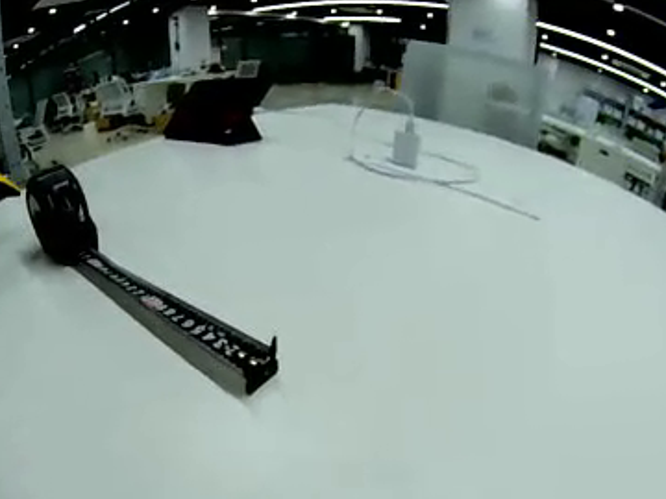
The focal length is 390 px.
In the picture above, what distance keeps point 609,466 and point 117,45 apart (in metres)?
5.800

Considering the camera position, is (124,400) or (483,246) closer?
(124,400)

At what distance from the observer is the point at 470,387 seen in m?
0.203

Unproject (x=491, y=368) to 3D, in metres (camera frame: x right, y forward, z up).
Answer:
(0.098, 0.218, -0.068)

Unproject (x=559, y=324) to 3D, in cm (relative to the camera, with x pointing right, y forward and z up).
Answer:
(17.8, 26.6, -4.8)

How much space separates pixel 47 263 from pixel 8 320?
0.268ft

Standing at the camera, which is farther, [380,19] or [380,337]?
[380,19]

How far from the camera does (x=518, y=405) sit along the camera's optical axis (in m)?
0.193

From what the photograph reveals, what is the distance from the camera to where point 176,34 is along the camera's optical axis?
4.486 metres

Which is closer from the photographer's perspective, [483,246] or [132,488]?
[132,488]

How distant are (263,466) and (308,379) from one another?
57 millimetres

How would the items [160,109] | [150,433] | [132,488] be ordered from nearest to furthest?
1. [132,488]
2. [150,433]
3. [160,109]

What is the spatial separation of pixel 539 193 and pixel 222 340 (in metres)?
0.530

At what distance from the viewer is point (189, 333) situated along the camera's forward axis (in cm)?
21.2

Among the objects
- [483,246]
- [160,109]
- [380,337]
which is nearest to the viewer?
[380,337]

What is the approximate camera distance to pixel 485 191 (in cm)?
50.6

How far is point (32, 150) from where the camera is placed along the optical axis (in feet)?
10.696

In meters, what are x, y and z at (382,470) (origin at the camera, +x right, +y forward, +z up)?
(0.024, 0.154, -0.097)

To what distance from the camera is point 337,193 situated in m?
0.432

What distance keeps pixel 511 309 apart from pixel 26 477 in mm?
328

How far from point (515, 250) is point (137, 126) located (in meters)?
4.272

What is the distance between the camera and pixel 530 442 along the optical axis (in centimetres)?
17.1

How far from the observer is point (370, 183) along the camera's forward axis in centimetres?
47.0
